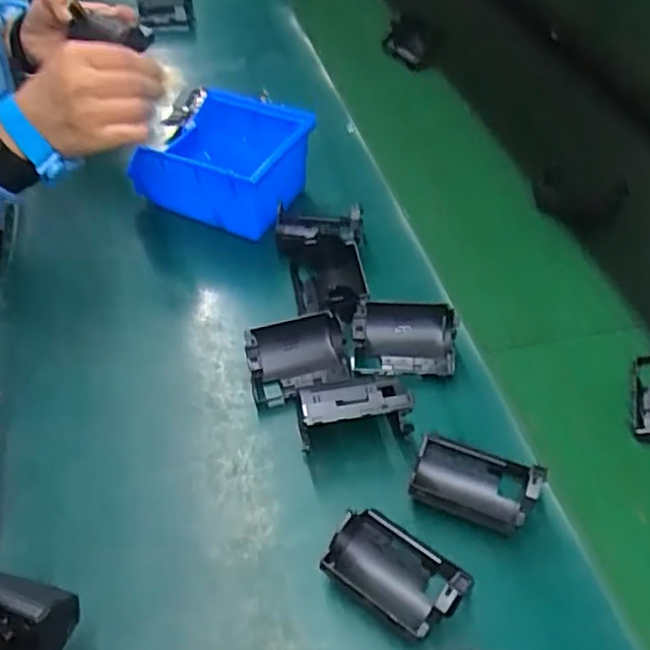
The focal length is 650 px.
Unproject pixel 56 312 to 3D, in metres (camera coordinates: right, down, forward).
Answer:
(-0.222, -0.011, 0.516)

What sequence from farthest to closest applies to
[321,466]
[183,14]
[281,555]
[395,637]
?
[183,14], [321,466], [281,555], [395,637]

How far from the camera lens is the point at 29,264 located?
1.827 ft

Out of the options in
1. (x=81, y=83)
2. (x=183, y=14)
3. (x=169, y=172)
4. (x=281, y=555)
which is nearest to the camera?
(x=281, y=555)

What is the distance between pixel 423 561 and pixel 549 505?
0.077 meters

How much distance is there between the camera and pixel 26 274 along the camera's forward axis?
54.7cm

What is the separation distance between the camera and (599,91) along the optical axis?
989 millimetres

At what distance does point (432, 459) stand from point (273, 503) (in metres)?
0.104

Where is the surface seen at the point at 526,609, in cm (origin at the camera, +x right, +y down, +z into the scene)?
(10.6, 15.1, 34.7)

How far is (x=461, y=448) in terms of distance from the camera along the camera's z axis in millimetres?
419

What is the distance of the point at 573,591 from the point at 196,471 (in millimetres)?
226

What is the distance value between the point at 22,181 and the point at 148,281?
0.421 feet

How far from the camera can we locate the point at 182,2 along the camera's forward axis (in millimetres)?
843

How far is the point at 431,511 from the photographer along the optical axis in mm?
390

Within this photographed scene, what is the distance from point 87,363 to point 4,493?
11.5cm

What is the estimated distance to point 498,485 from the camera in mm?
405

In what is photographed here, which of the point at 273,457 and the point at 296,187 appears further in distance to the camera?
the point at 296,187

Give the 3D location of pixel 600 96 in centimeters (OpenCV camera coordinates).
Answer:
(39.6, -32.9, 99.4)

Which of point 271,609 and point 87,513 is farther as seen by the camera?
point 87,513

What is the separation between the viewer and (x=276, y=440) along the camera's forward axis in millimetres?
429

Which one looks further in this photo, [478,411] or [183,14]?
[183,14]

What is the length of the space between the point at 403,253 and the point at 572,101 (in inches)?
24.97

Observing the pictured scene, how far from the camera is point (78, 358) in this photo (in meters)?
0.480
